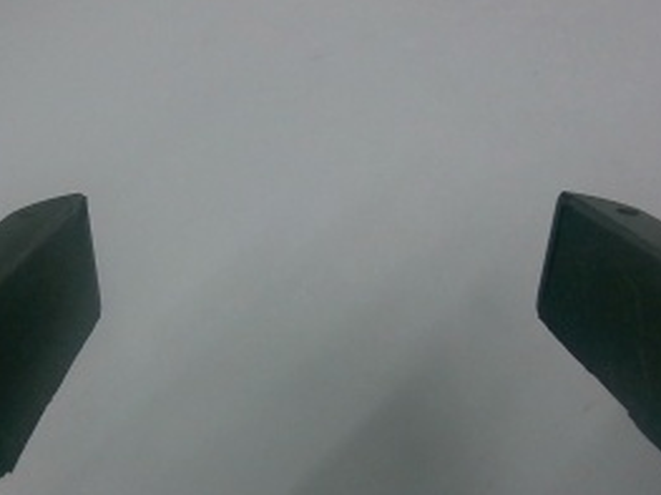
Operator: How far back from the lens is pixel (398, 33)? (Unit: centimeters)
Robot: I'd estimate 21.2 centimetres.
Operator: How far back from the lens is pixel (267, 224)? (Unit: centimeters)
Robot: I'd estimate 17.6 centimetres.
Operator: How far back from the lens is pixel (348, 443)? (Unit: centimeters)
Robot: I'd estimate 13.4 centimetres.
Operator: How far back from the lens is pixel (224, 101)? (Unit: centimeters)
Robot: I'd estimate 21.4 centimetres.
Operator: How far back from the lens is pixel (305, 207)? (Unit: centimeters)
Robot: I'd estimate 17.6 centimetres.
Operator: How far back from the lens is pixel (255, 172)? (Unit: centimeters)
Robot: I'd estimate 19.0 centimetres.
